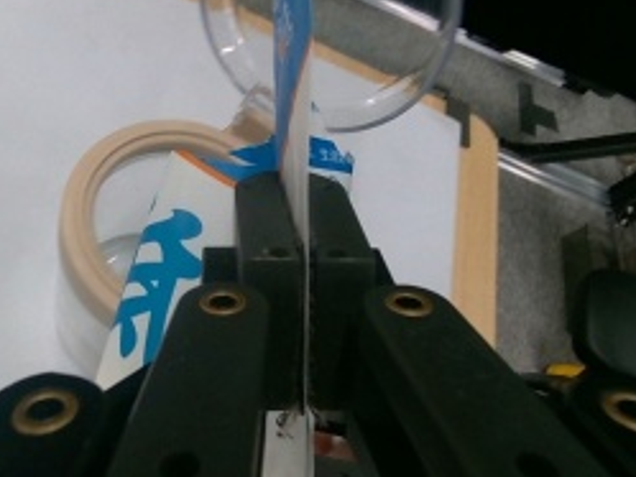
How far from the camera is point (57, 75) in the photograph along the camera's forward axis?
0.287 metres

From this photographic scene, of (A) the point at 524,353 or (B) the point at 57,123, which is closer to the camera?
(B) the point at 57,123

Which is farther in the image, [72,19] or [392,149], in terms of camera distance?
[392,149]

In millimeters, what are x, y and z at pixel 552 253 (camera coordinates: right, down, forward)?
(549, 36, 1395)

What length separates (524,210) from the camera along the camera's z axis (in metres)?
1.428

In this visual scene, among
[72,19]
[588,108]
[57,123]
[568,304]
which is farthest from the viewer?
[588,108]

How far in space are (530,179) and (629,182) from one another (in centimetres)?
25.6

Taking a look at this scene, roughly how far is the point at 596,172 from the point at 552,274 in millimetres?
398

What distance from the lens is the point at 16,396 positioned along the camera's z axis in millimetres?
57

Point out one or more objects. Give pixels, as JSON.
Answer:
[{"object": "ring", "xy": [90, 200]}]

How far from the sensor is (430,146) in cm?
38.5

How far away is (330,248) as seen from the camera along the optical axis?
0.090 metres

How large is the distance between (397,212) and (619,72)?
1349 millimetres

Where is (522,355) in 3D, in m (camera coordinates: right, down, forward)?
(0.415, 0.243, 1.209)

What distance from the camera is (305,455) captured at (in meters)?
0.095

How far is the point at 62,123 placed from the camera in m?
0.276

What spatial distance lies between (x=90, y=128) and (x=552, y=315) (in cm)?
122.1

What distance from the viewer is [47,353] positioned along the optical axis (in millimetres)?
225
